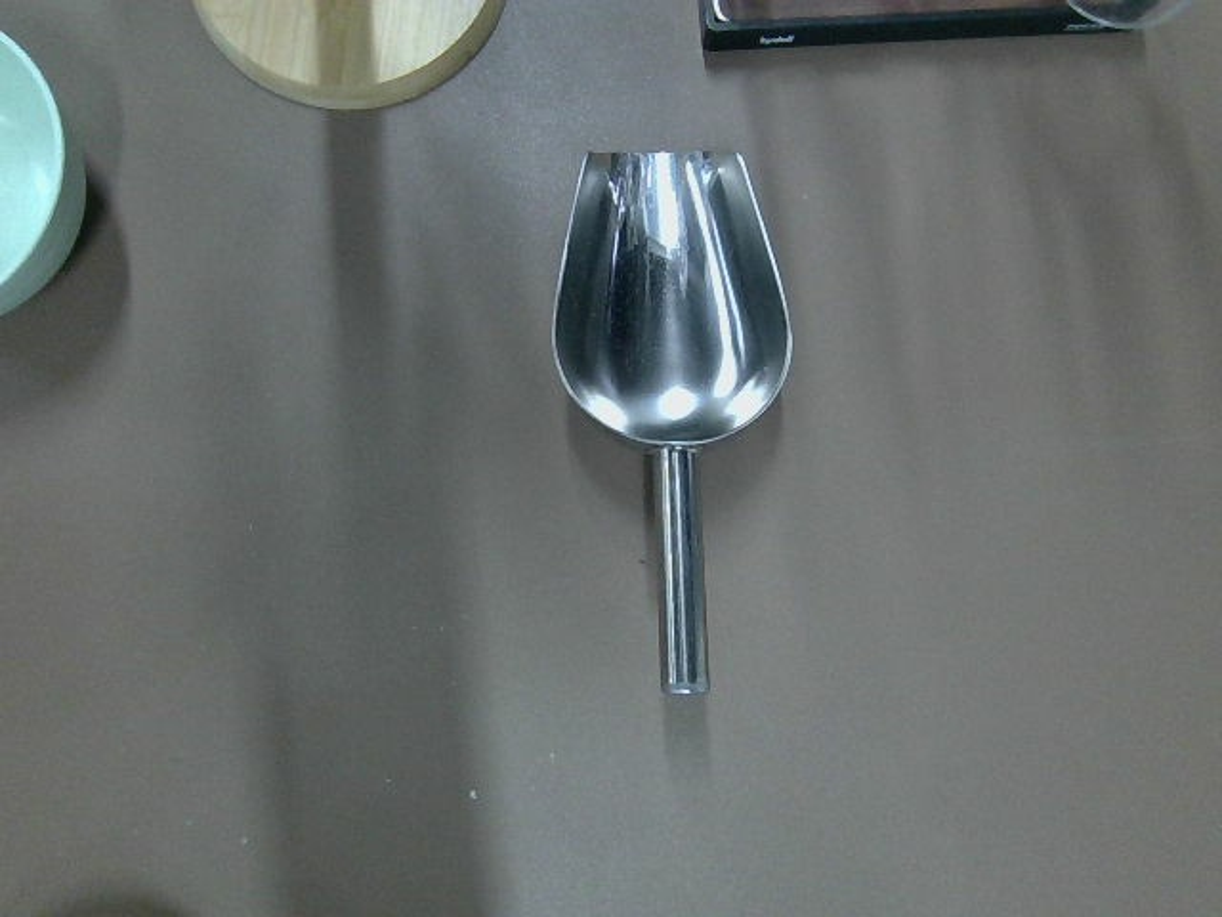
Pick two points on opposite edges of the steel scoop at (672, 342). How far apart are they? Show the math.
Actual size ≈ 23.1 cm
Opposite edges: (672, 153), (672, 694)
Apparent size = 694 − 153 = 541 px
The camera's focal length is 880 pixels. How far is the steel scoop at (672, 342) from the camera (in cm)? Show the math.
Depth = focal length × actual size / apparent size = 880 × 23.1 / 541 = 37.6 cm
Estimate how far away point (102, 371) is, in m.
0.391
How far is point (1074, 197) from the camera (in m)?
0.412
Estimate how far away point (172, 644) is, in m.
0.379
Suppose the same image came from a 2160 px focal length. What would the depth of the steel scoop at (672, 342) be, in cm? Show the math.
Depth = focal length × actual size / apparent size = 2160 × 23.1 / 541 = 92.2 cm
